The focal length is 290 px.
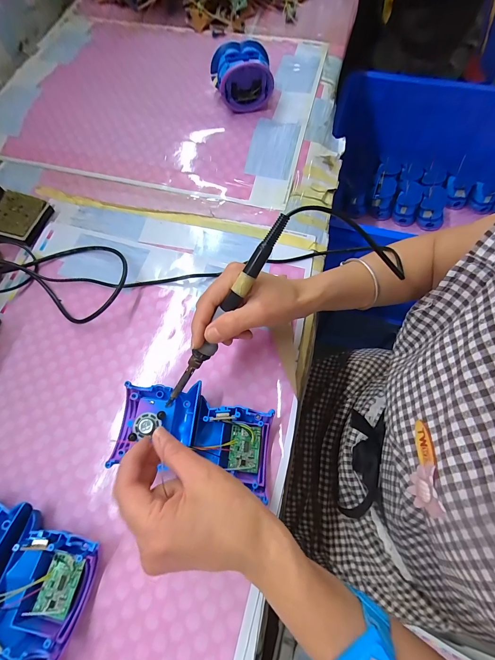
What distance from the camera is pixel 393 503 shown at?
0.980 ft

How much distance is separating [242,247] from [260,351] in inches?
5.88

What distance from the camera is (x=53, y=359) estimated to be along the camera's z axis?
0.35 m

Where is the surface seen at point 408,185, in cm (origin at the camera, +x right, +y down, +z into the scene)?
(42.1, -37.8, 75.1)

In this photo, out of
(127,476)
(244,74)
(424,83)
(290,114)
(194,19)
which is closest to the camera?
(127,476)

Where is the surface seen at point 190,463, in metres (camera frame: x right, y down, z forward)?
(-0.043, 0.100, 0.215)

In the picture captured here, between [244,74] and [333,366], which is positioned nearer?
[244,74]

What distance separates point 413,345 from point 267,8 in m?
0.73

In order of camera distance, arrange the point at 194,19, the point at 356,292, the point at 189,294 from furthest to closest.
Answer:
the point at 194,19
the point at 189,294
the point at 356,292

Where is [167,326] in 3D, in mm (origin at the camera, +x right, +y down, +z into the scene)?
(-99, -4, 357)

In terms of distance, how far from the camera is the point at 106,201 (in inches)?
17.07

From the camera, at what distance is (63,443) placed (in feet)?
1.03

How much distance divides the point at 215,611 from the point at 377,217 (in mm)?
905

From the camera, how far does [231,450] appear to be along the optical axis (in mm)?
288

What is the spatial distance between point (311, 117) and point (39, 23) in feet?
1.90

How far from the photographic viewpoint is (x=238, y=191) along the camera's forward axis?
43.4 cm

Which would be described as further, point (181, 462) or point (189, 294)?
point (189, 294)

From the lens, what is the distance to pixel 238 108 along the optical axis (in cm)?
45.7

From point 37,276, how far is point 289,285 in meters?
0.33

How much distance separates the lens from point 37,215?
407 mm

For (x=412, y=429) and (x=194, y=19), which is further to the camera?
(x=194, y=19)

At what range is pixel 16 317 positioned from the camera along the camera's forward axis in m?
0.37

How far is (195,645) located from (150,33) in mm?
941
